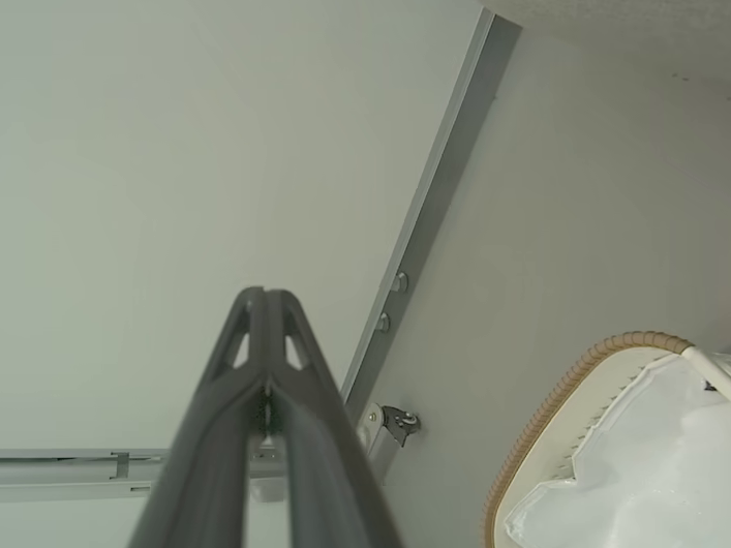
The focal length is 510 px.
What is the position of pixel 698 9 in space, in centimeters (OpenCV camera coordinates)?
(12.8, -10.3, 22.2)

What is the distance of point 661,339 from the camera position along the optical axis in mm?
383

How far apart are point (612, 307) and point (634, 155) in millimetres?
158

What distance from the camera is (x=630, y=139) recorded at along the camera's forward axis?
59.0cm

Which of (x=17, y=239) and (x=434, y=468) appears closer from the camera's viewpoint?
(x=17, y=239)

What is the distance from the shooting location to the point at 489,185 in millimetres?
779

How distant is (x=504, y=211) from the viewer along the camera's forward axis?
753 mm

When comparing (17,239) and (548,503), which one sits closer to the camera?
(548,503)

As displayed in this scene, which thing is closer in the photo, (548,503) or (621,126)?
(548,503)

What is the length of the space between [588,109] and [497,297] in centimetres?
25.9

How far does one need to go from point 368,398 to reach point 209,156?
61.4cm

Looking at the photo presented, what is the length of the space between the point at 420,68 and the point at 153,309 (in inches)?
20.83

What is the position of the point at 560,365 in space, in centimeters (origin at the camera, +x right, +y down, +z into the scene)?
(21.9, 10.5, 64.9)

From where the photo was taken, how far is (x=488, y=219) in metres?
0.779

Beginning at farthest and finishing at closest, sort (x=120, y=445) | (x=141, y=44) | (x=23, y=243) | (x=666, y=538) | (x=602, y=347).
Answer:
(x=120, y=445) → (x=23, y=243) → (x=141, y=44) → (x=666, y=538) → (x=602, y=347)

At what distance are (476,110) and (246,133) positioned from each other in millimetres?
343

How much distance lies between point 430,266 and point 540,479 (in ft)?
1.454

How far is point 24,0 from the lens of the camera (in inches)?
19.34

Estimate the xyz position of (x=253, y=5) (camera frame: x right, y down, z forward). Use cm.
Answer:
(-13.2, -32.5, 58.9)

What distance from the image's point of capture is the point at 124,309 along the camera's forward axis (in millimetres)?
744

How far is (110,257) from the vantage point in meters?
0.690

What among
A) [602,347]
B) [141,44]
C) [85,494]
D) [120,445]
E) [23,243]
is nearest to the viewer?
[602,347]

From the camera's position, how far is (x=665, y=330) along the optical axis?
546 millimetres
